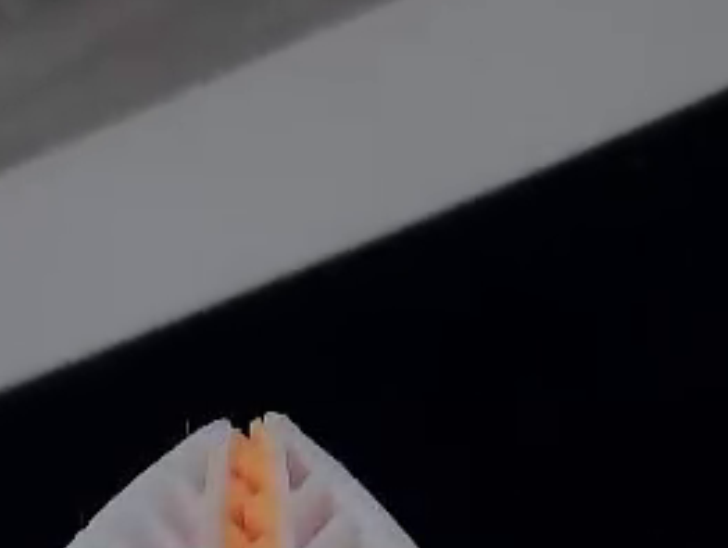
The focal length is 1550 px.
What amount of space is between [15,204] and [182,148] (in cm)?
12.7

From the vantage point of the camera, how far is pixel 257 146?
38.28 inches

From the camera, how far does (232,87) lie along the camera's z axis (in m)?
1.043

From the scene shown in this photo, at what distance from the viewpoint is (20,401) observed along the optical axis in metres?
0.847

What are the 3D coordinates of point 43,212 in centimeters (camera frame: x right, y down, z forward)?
(-21.3, -4.0, 101.1)

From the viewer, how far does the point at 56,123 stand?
9.167 feet

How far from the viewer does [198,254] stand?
2.959 feet

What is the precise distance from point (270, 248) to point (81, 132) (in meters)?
1.925

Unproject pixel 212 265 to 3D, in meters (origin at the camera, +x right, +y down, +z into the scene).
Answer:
(-0.087, -0.005, 0.890)

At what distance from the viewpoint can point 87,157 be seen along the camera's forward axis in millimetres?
1045

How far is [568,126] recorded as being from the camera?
2.828 feet

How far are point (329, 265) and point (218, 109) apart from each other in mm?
232

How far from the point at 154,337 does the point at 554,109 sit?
26.3 centimetres

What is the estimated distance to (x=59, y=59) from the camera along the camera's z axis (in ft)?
9.847

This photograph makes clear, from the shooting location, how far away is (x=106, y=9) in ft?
10.174

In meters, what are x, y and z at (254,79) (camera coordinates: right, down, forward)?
(-0.074, -0.132, 1.041)
